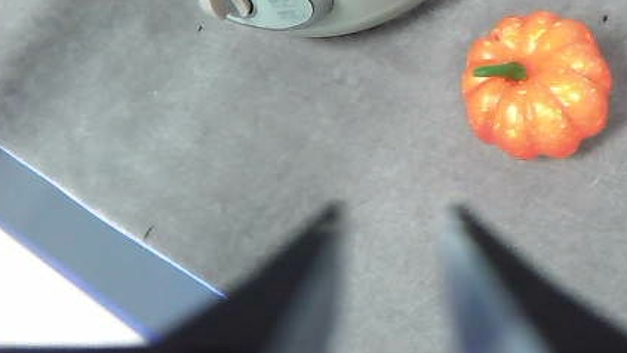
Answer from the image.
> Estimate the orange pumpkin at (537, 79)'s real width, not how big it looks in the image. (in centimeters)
8.0 cm
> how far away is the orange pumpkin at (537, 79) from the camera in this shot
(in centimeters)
35.2 cm
